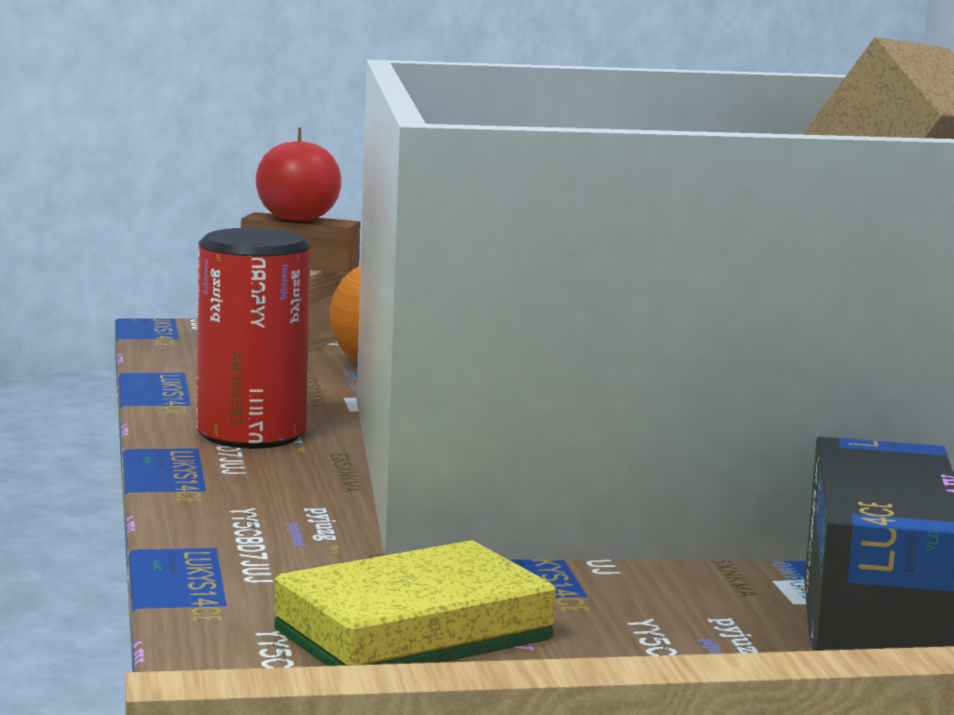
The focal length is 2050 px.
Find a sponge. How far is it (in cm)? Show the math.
Position in the image: (414, 607)
Edges: (280, 632), (551, 584)
Size in the image = √((551 − 280)² + (632 − 584)²) = 275 px
Physical size ≈ 12.5 cm
Distance from the camera = focal length × physical size / size in the image = 2050 × 12.5 / 275 = 93.2 cm
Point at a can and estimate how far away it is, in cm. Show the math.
Position in the image: (252, 337)
Edges: (250, 448), (255, 228)
Size in the image = √((255 − 250)² + (448 − 228)²) = 220 px
Physical size ≈ 13.1 cm
Distance from the camera = focal length × physical size / size in the image = 2050 × 13.1 / 220 = 122.1 cm
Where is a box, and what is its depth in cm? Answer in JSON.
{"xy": [880, 546], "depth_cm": 88.5}
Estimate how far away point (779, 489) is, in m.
1.05
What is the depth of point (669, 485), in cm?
104.7
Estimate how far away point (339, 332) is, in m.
1.39
